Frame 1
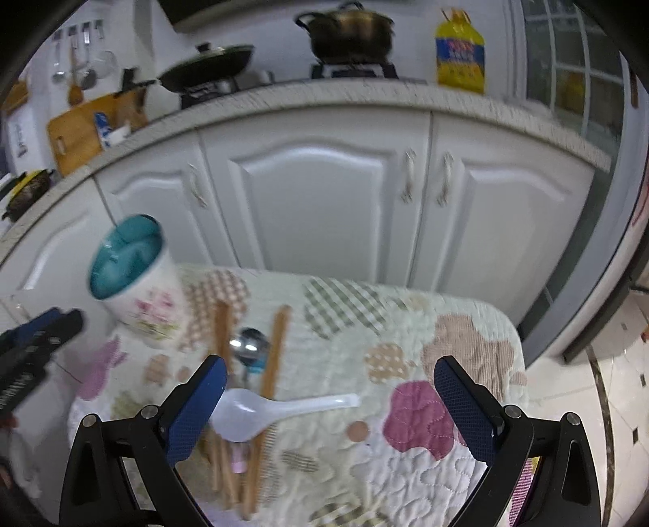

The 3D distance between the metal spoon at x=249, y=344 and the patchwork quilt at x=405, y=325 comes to 7.0 in.
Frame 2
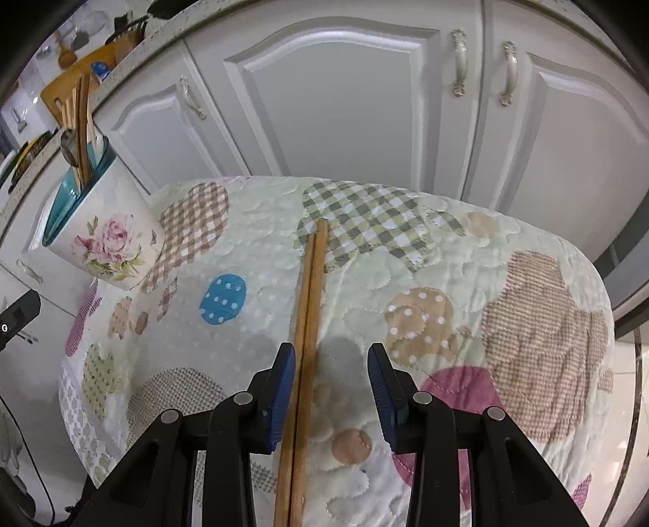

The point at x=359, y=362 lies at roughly 5.3 in from the camera.
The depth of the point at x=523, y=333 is 4.7 in.
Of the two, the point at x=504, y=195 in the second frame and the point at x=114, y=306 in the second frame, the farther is the point at x=504, y=195 in the second frame.
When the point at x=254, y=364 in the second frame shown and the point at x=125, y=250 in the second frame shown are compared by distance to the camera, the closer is the point at x=254, y=364 in the second frame shown.
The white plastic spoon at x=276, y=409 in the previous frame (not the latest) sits 8.7 in from the camera.
